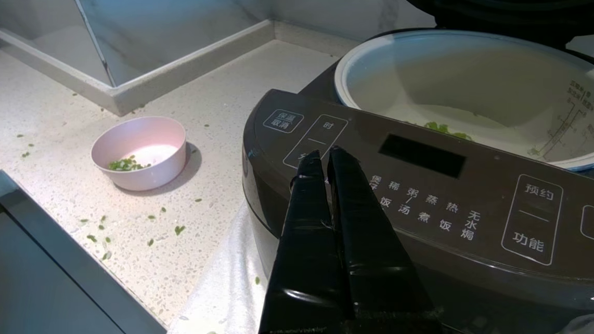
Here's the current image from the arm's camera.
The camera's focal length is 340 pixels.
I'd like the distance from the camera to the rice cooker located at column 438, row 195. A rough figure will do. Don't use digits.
Six inches.
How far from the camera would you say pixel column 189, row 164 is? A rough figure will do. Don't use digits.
Nineteen inches.
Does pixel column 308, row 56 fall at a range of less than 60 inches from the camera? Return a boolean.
True
